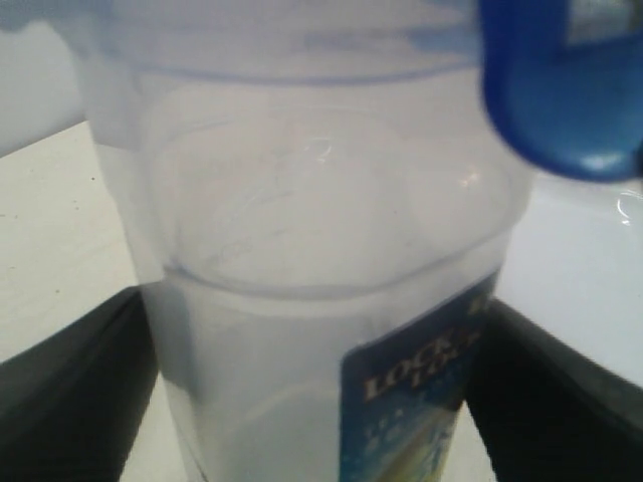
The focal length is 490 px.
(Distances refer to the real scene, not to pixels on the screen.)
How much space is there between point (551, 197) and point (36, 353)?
0.316 meters

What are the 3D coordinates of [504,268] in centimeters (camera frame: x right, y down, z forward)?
(9.8, 2.6, 26.2)

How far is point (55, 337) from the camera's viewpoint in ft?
0.290

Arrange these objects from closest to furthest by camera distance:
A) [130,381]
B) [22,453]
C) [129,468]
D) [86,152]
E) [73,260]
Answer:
[22,453]
[130,381]
[129,468]
[73,260]
[86,152]

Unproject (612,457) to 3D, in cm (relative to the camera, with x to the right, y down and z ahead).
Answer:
(3.9, 3.2, 6.6)

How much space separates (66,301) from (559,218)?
0.278 metres

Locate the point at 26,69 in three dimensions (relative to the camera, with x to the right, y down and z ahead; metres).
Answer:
(-0.226, -0.115, 0.386)

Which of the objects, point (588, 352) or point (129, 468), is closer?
point (129, 468)

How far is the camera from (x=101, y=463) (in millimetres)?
92

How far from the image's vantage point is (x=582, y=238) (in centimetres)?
28.5

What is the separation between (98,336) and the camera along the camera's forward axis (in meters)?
0.089

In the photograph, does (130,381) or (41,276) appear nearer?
(130,381)

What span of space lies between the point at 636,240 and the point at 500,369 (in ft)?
0.761

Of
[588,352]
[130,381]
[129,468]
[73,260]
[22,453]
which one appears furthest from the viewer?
[73,260]

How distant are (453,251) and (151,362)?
19.3 cm

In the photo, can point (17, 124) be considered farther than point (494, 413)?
Yes

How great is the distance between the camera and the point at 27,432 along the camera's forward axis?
0.067 m

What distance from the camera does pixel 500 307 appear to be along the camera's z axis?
4.31 inches

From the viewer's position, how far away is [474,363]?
11.4 centimetres

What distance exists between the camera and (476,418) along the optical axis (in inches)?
4.45

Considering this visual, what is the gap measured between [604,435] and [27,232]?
0.305 metres

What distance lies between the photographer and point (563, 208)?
31.4 centimetres

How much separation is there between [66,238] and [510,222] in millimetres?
257
